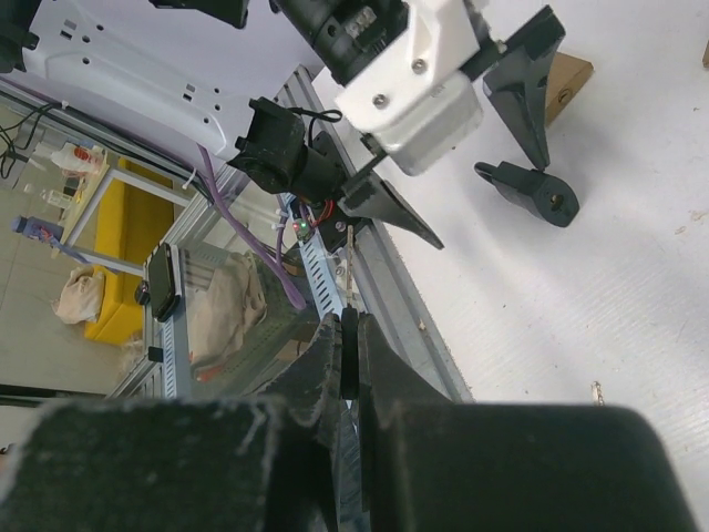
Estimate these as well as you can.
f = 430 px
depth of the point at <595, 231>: 32.4 cm
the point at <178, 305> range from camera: 80.7 cm
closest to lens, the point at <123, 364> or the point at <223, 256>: the point at <223, 256>
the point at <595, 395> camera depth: 29.1 cm
